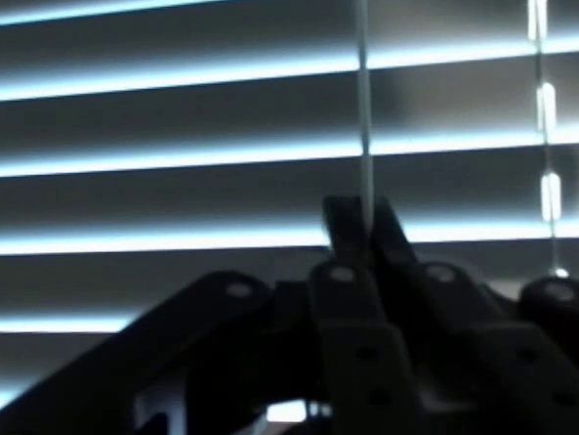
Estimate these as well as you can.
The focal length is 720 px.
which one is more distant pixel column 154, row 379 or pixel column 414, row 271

Pixel column 414, row 271

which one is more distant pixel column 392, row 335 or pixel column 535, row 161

Pixel column 535, row 161

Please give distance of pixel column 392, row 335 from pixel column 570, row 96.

14.9 centimetres

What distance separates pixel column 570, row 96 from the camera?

22.4 centimetres

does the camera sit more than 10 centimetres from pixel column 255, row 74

Yes

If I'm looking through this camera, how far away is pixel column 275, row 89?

23.5 centimetres

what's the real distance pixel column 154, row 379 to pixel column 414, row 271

5.5 centimetres

